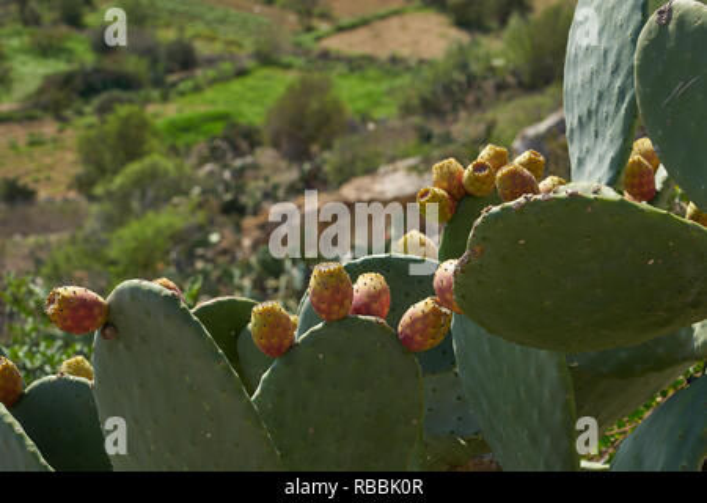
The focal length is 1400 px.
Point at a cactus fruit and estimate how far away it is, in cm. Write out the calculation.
Position in the image: (76, 310)
Opposite edges: (46, 304), (107, 316)
Apparent size = √((107 − 46)² + (316 − 304)²) = 62 px
Real size ≈ 7.0 cm
Depth = focal length × real size / apparent size = 1400 × 7.0 / 62 = 158.1 cm
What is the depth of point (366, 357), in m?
1.63
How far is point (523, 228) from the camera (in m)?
1.51
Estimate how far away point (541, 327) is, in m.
1.59
